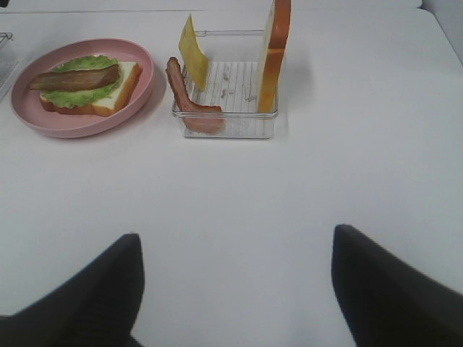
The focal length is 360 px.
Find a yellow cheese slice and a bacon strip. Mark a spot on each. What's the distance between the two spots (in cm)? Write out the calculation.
Yellow cheese slice: pixel (195, 61), depth ≈ 53.2 cm
Bacon strip: pixel (79, 79), depth ≈ 52.6 cm
Gap across the image ≈ 16.9 cm
Depth gap = 53.2 - 52.6 = 0.6 cm
Total distance = √(gap across the image² + depth gap²) = √(16.9² + 0.6²) = 16.9 cm
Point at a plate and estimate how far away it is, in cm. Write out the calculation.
Location: (53, 124)
Opposite edges: (15, 111), (153, 65)
Size in pixels = √((153 - 15)² + (111 - 65)²) = 145 px
True size ≈ 19.8 cm
Distance from the camera = focal length · true size / size in pixels = 360 · 19.8 / 145 = 49.2 cm
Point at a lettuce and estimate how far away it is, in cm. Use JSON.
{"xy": [61, 97], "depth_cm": 50.8}
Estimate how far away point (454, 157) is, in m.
0.436
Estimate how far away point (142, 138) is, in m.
0.487
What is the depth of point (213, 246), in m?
0.378
